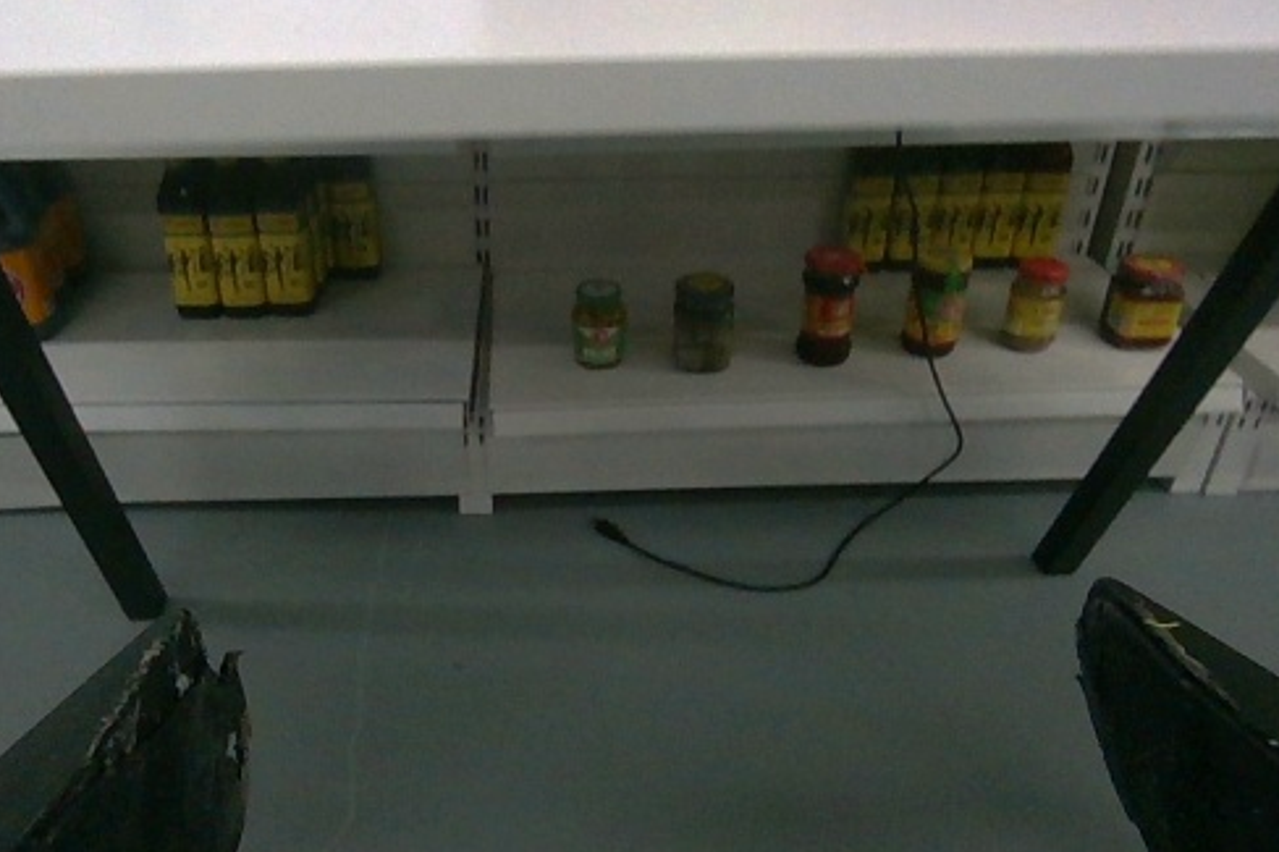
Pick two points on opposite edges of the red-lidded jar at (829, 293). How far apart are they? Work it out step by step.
Real span ≈ 14.6 cm
Opposite edges: (817, 366), (837, 247)
Span in pixels = √((837 - 817)² + (366 - 247)²) = 121 px
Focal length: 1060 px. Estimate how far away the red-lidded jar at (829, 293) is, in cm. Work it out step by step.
Distance = focal length · real span / span in pixels = 1060 · 14.6 / 121 = 127.9 cm
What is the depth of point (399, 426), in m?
1.219
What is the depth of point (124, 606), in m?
1.127
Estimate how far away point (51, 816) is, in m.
0.073
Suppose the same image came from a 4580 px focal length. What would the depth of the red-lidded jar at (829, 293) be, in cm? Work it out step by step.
Distance = focal length · real span / span in pixels = 4580 · 14.6 / 121 = 552.6 cm
